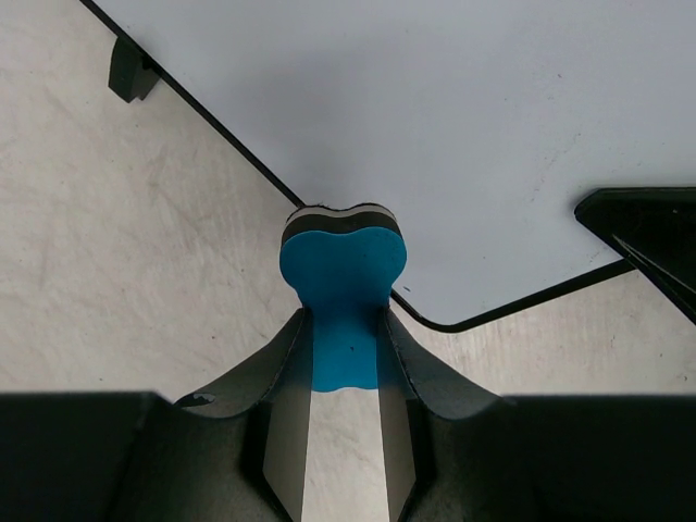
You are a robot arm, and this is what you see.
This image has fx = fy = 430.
Input: How far from the camera would you say point (608,159) is, in centimetres? Digits only.
Output: 13.9
Input: Range to point (442,195), in centimetres? Digits only.
Output: 17.9
Input: Point (278,408) is how far from the camera, in centimetres? Digits only.
Output: 7.2
Input: point (666,175) further than 8.2 cm from cam
Write 1 for yes and 0 for no.
Output: 1
Input: Work out how far point (479,227) is from the camera's viewpoint. Report lengths in centimetres. Digits only.
Output: 18.1
Input: Depth check: which is nearer the camera, point (371,404) or point (131,52)?
Output: point (131,52)
